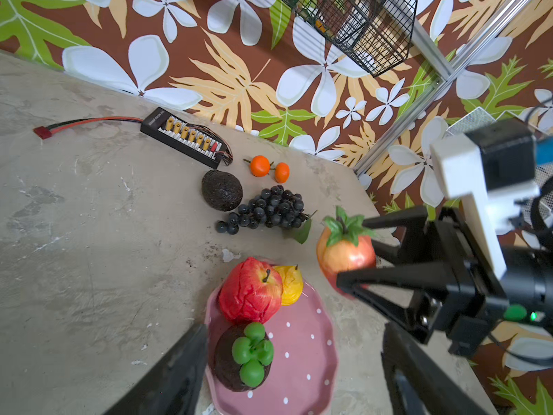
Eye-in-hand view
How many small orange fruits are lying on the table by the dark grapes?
There are two small orange fruits.
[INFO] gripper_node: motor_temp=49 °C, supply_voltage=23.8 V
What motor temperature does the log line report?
The log line reports a motor temperature of 49 °C.
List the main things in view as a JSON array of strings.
["robot gripper", "reddish fruit with green leafy top", "pink polka-dot plate", "red apple", "yellow fruit", "green grapes", "dark grapes", "small orange fruits", "dark avocado-like fruit", "black board with yellow connectors", "black wire basket", "floral patterned backdrop"]
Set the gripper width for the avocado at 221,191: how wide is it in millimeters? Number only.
65
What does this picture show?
A black robot gripper holds a reddish fruit with a green leafy top above a grey table with a pink polka-dot plate, other fruit and a small electronic board, next to a flowery patterned backdrop.
